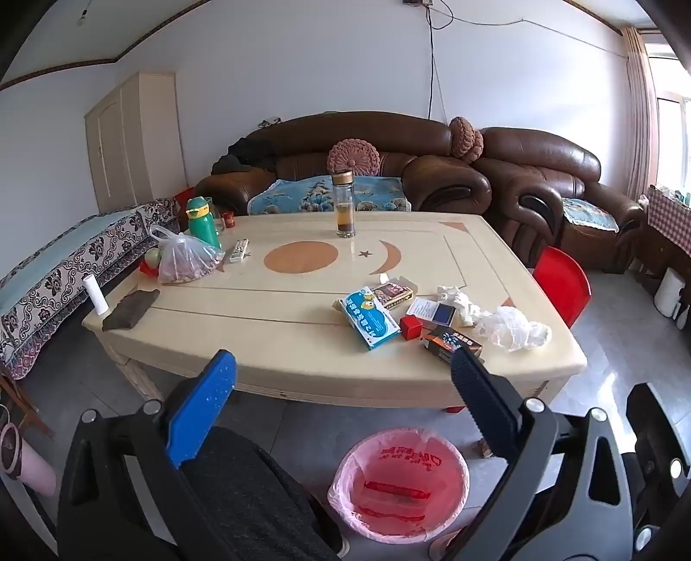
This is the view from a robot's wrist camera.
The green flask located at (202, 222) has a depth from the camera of 688 millimetres.
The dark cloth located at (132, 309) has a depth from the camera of 535 millimetres.
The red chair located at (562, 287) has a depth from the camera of 607 millimetres.
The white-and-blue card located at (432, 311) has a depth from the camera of 472 millimetres.
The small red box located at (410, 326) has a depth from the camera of 433 millimetres.
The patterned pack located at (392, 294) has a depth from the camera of 529 millimetres.
